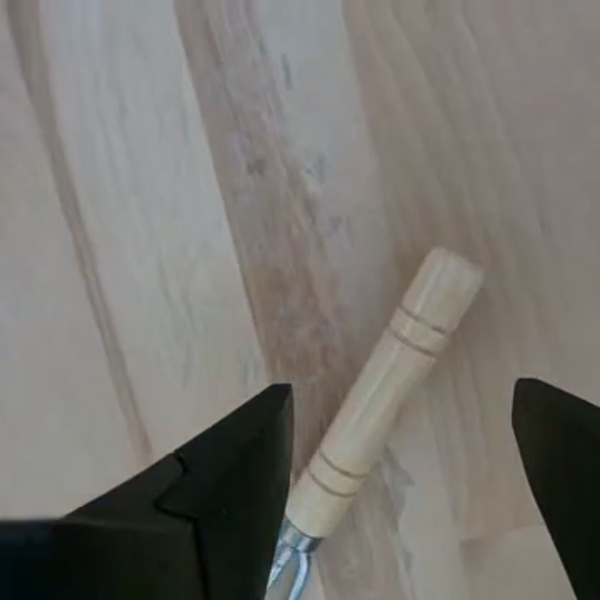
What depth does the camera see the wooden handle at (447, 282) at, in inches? 6
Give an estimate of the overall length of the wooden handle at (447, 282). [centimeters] 9
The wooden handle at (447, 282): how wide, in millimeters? 14
